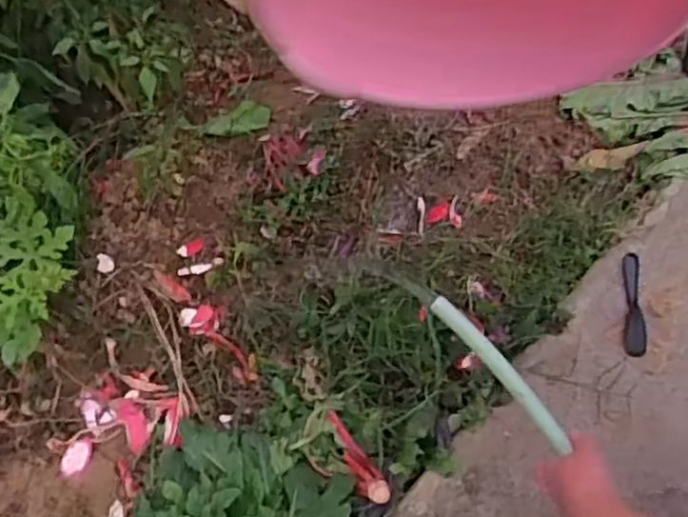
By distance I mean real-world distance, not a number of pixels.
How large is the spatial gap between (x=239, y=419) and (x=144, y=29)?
1.446ft

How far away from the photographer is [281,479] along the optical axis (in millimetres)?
767

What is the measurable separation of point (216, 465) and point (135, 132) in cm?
46.2

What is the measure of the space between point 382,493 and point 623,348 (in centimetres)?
31.7

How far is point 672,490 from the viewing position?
738 millimetres

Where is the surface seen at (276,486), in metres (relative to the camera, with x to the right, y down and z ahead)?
(-0.071, 0.240, 0.757)

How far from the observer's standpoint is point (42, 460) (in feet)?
2.62

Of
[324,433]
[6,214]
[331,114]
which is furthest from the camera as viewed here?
[331,114]

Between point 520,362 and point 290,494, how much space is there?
0.29 meters

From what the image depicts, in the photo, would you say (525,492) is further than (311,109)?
No

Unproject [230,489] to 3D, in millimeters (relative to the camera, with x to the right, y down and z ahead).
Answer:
(-114, 232, 721)

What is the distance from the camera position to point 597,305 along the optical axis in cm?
83.4

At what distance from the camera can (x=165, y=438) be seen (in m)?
0.83

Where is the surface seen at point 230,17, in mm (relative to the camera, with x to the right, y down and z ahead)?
(-170, -361, 1075)

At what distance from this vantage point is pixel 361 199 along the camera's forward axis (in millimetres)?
950

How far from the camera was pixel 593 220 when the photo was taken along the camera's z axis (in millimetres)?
919

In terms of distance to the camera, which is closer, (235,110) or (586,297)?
(586,297)

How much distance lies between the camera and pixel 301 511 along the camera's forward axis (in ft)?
2.42

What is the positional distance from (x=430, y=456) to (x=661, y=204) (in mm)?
436

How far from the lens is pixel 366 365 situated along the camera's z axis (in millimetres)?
838

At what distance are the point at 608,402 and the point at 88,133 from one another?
0.73m

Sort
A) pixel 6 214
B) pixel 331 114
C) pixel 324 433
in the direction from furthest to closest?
1. pixel 331 114
2. pixel 324 433
3. pixel 6 214

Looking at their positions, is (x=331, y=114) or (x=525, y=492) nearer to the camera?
(x=525, y=492)
